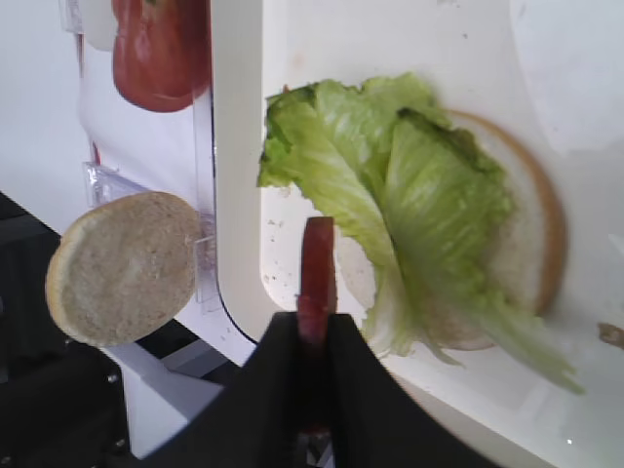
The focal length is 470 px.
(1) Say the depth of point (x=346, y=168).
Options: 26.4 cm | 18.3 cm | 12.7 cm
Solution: 18.3 cm
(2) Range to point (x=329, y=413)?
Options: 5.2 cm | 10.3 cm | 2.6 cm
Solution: 10.3 cm
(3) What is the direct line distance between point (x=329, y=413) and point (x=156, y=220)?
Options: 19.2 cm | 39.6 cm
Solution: 19.2 cm
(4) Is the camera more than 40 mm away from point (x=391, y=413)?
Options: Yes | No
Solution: Yes
